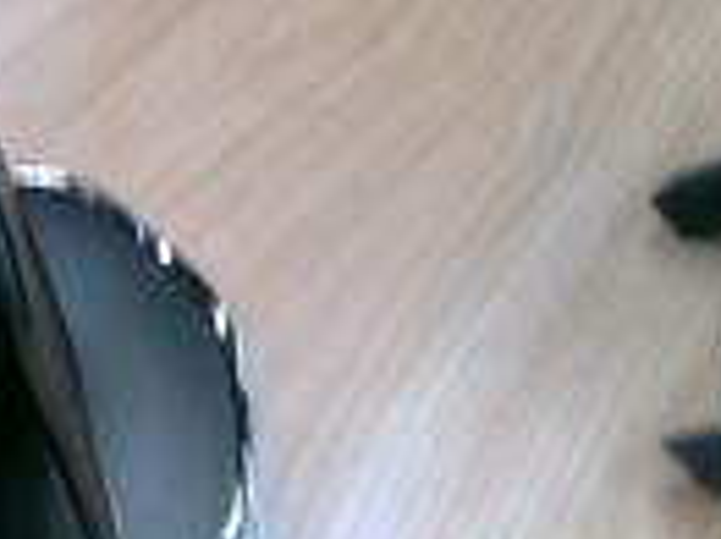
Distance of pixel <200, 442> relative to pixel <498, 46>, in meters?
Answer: The distance is about 0.244 meters.
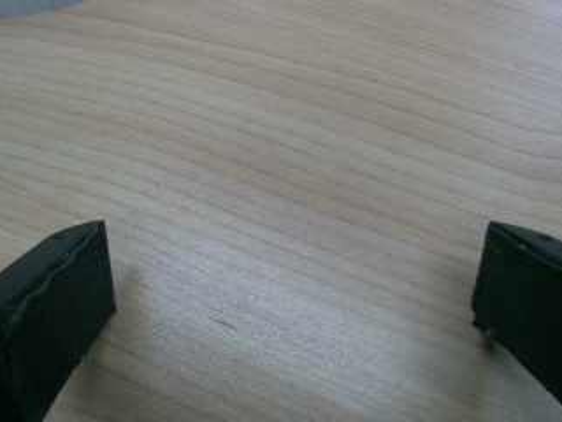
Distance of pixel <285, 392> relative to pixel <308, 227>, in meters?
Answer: The distance is about 0.042 meters.
